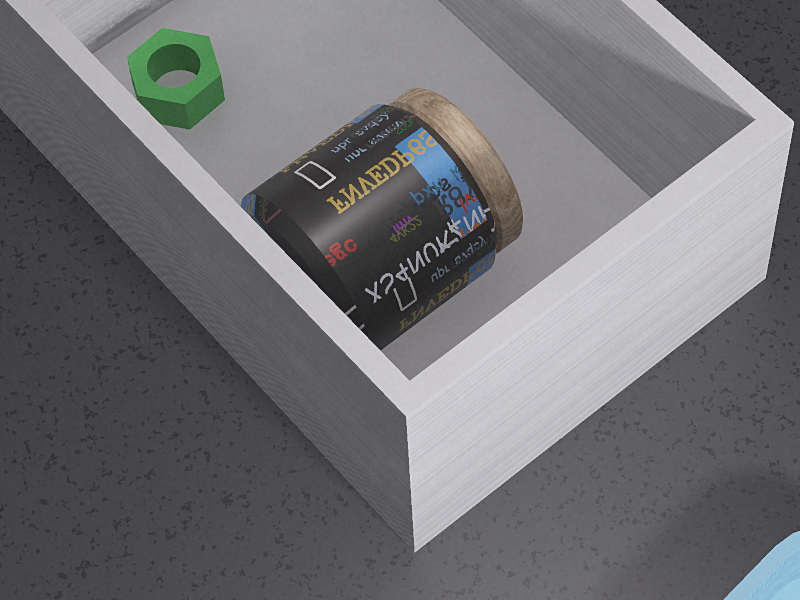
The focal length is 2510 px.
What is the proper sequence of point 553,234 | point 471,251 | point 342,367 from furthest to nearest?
1. point 553,234
2. point 471,251
3. point 342,367

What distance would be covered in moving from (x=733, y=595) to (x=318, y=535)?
17.5 cm

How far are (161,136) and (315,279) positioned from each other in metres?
0.085

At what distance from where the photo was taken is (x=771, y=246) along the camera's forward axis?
1102 millimetres

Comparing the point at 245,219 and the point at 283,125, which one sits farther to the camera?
the point at 283,125

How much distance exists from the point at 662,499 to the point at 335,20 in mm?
284

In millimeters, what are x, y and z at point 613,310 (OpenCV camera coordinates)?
(85, 4, 998)

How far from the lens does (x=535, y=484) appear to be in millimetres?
1047

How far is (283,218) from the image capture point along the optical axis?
1.015m

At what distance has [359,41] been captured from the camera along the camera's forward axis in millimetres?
1161

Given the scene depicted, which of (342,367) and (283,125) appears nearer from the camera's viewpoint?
(342,367)

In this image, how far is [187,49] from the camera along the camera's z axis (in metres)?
1.140

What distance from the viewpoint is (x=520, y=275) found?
1.095 metres

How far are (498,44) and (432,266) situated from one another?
16.0 centimetres

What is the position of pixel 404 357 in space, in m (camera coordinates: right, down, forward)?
(0.002, 0.025, 1.076)

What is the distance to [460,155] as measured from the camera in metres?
1.034

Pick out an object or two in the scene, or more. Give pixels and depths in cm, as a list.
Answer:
- nut [175, 57]: 114.8 cm

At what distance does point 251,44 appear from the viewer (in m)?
1.162
